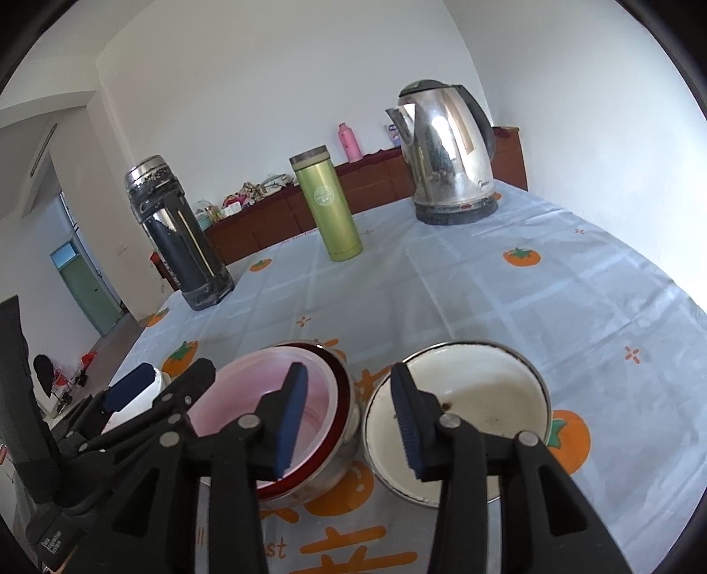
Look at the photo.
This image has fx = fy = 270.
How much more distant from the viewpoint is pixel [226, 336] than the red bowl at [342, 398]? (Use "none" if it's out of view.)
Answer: 9.1 in
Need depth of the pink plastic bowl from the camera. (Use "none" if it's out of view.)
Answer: 7.9 in
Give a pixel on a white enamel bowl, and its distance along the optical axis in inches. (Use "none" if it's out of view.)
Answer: [477, 398], 6.7 in
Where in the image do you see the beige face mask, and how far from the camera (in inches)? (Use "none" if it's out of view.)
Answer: none
